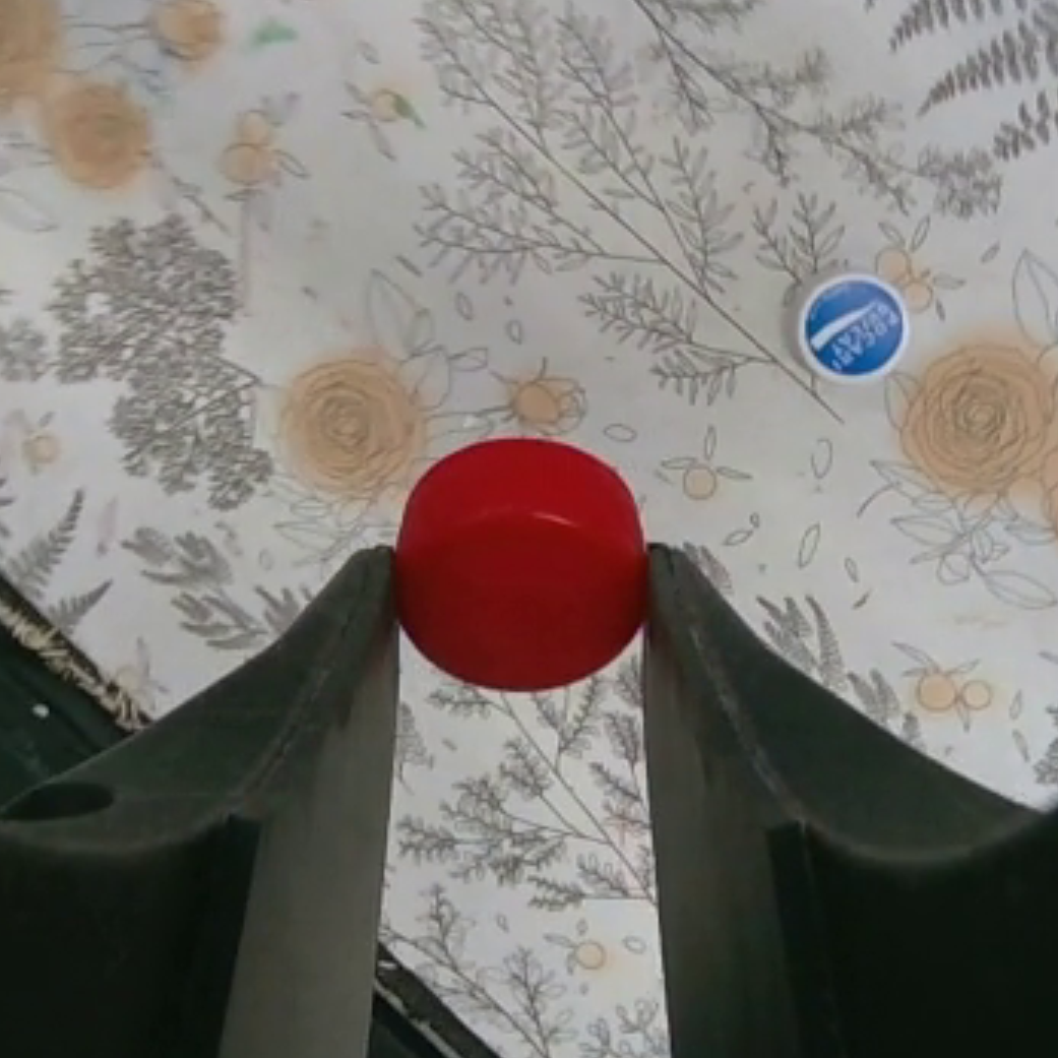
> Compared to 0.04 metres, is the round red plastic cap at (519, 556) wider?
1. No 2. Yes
1.
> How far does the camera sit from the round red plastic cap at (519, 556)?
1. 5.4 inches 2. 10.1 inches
1.
